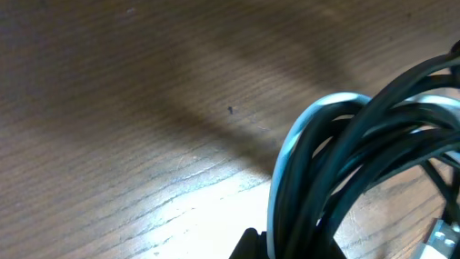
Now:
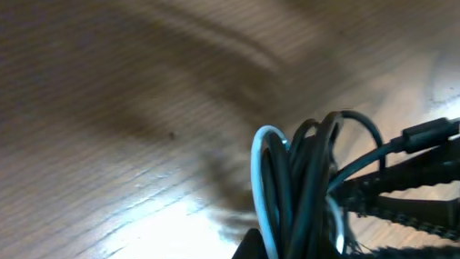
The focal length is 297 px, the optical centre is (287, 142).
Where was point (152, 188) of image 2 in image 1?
[208, 161]
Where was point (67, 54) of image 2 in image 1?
[140, 23]
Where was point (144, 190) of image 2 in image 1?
[201, 162]
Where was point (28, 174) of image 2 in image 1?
[99, 137]
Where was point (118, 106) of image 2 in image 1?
[182, 77]
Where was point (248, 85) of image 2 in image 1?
[309, 65]
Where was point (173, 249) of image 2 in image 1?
[224, 223]
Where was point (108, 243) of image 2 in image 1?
[164, 210]
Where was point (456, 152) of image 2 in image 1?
moved
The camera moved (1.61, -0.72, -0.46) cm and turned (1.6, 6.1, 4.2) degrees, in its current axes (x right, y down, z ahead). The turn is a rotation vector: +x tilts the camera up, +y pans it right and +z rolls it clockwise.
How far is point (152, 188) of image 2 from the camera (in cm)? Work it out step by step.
In image 1: (208, 161)
Lens distortion: small
Without the rotation = (208, 161) rotated by (-1.6, -6.1, -4.2) degrees = (175, 177)
Disparity in x = 175 - 152 = 23 px
Pixels from centre = 175 - 287 = -112 px
Depth = (focal length × move right - pixels from centre × move ahead) / disparity = (297 × 1.61 - (-112) × (-0.46)) / 23 = (478.17 - 51.52) / 23 = 426.65 / 23 = 18.6 cm
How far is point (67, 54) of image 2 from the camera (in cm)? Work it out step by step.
In image 1: (140, 23)
Lens distortion: small
Without the rotation = (140, 23) rotated by (-1.6, -6.1, -4.2) degrees = (91, 38)
Disparity in x = 91 - 67 = 24 px
Pixels from centre = 91 - 287 = -196 px
Depth = (focal length × move right - pixels from centre × move ahead) / disparity = (297 × 1.61 - (-196) × (-0.46)) / 24 = (478.17 - 90.16) / 24 = 388.01 / 24 = 16.2 cm
